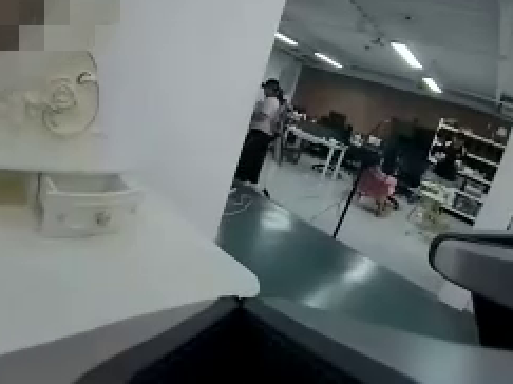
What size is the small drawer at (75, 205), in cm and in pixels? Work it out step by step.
True size ≈ 16.3 cm
Edges: (36, 205), (138, 205)
Size in pixels = 138 - 36 = 102 px
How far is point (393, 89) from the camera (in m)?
5.042
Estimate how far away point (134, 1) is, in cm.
63.2
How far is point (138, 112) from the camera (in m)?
0.740
